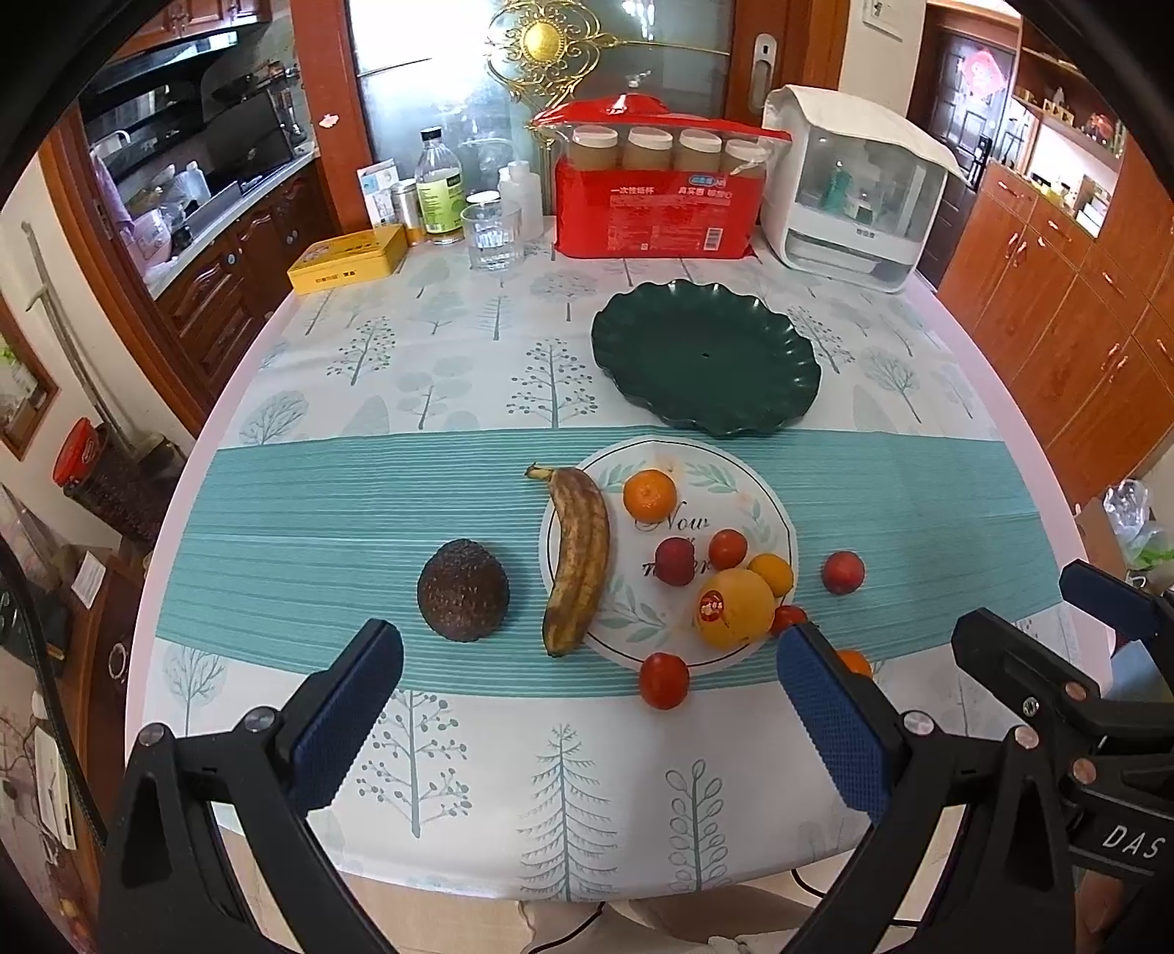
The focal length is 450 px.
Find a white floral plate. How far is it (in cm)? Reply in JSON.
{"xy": [642, 617], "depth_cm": 30.9}
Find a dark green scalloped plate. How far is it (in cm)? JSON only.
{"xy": [715, 362], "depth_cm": 44.1}
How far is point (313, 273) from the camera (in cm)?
54.3
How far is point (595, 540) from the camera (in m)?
0.305
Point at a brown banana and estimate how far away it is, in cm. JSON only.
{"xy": [580, 508], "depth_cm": 31.9}
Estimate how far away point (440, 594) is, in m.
0.263
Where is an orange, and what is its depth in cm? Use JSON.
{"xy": [650, 492], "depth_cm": 32.7}
